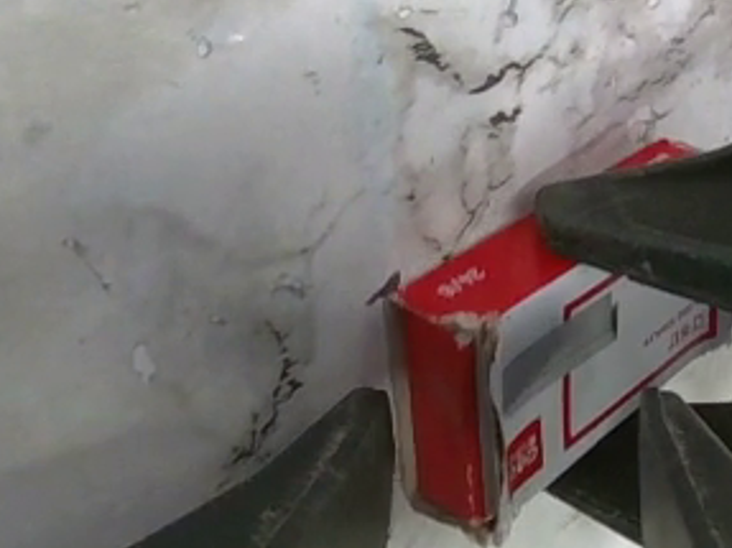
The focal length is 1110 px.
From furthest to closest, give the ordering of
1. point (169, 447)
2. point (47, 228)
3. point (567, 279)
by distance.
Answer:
point (567, 279) → point (169, 447) → point (47, 228)

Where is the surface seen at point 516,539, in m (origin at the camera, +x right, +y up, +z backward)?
(0.028, -0.048, -0.200)

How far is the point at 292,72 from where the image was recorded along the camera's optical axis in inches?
5.15

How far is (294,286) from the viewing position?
0.142 meters

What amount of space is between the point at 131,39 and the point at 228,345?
3.9cm

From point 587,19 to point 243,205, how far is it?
67 millimetres

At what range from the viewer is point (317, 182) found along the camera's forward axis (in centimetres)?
13.9

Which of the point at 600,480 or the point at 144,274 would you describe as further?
the point at 600,480

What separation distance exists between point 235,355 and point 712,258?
6.2 cm

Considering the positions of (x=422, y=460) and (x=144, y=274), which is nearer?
(x=144, y=274)

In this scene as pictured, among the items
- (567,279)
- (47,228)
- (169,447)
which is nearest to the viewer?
(47,228)

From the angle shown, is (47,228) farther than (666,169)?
No

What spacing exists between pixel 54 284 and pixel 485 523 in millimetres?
74

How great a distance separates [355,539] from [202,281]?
0.114 ft

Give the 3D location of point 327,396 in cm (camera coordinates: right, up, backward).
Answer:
(-0.5, -1.6, -15.2)

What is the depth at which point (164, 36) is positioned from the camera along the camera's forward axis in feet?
0.387

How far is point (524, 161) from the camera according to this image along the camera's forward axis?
0.167m

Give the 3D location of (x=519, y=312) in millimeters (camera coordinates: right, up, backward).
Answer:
(21, -5, -151)

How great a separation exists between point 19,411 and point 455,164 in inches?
2.61

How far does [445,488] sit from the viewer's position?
16.3 cm

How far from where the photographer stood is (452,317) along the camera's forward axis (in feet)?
0.490

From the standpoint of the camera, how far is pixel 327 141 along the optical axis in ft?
0.452

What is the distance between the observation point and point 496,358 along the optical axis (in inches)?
5.93
